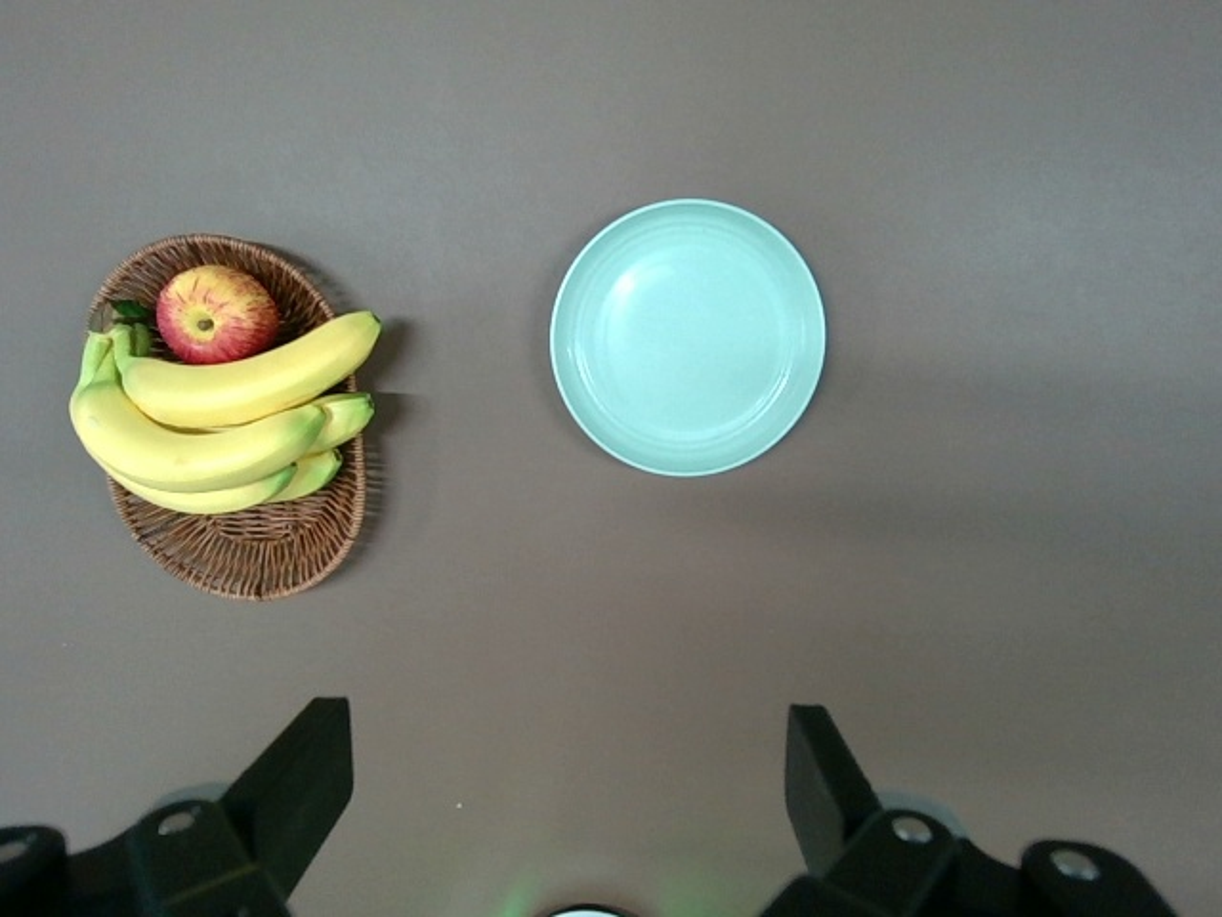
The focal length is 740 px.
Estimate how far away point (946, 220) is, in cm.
53.2
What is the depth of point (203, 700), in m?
0.654
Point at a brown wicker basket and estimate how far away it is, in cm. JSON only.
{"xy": [260, 553], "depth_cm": 60.1}
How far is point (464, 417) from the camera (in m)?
0.581
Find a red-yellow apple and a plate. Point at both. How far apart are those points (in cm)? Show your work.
Red-yellow apple: at (218, 316), depth: about 49.9 cm
Plate: at (690, 335), depth: about 55.5 cm
Offset in the image plane: about 32.5 cm
Depth offset = 55.5 - 49.9 = 5.6 cm
Distance = sqrt(offset in the image plane^2 + depth offset^2) = sqrt(32.5^2 + 5.6^2) = 33.0 cm
